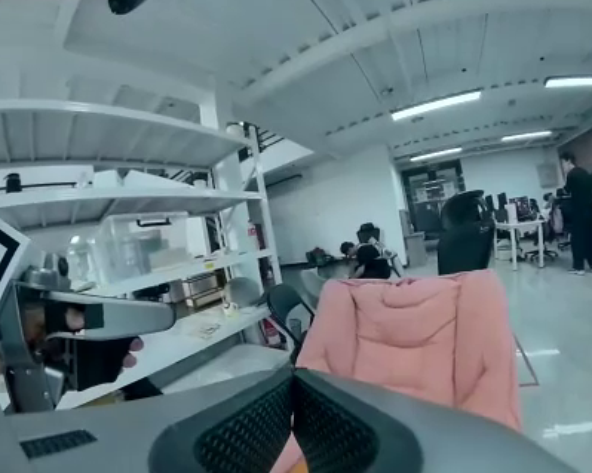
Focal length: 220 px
1. i need the depth for the spot at [457, 169]
I need it in m.
4.6 meters.
2. Point to a chair. If it isn't there, say "none".
[414, 331]
